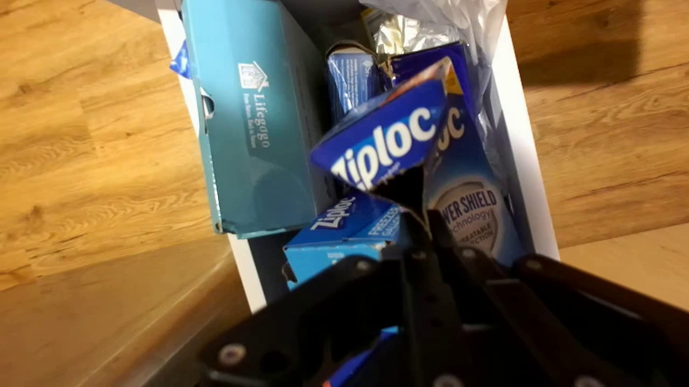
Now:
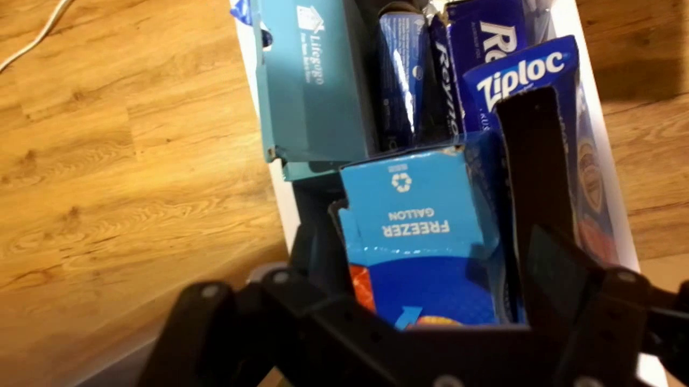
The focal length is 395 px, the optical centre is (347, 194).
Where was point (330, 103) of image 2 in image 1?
[278, 166]
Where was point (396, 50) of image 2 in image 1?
[345, 94]
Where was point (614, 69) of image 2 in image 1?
[575, 51]
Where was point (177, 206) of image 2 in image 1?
[144, 202]
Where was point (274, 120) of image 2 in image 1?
[221, 193]
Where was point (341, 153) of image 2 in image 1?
[290, 218]
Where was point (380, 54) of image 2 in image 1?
[330, 95]
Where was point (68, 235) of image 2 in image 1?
[33, 235]
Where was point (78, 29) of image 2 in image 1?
[15, 14]
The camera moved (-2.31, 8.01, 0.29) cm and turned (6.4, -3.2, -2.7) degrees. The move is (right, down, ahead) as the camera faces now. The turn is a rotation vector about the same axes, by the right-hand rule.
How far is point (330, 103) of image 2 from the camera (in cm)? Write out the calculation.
Match in image 1: (278, 166)
Lens distortion: small
Corrected for the turn = (278, 166) rotated by (-6.4, 3.2, 2.7) degrees = (301, 208)
Shift in y = 208 − 103 = 105 px
Pixels from centre = 208 − 194 = 14 px
Depth = (focal length × move down − pixels from centre × move ahead) ÷ shift = (395 × 8.01 − 14 × 0.29) ÷ 105 = (3163.95 − 4.06) ÷ 105 = 3159.89 ÷ 105 = 30.1 cm
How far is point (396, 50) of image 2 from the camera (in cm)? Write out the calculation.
Match in image 1: (345, 94)
Lens distortion: small
Corrected for the turn = (345, 94) rotated by (-6.4, 3.2, 2.7) degrees = (370, 140)
Shift in y = 140 − 50 = 90 px
Pixels from centre = 140 − 194 = -54 px
Depth = (focal length × move down − pixels from centre × move ahead) ÷ shift = (395 × 8.01 − (-54) × 0.29) ÷ 90 = (3163.95 − (-15.66)) ÷ 90 = 3179.61 ÷ 90 = 35.3 cm
